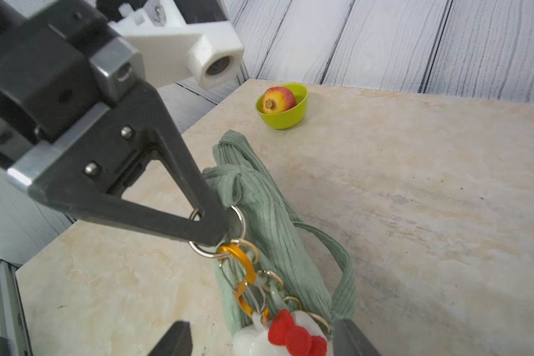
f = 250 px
The distance separating the bowl at (284, 121) from the fingertips is 412mm.
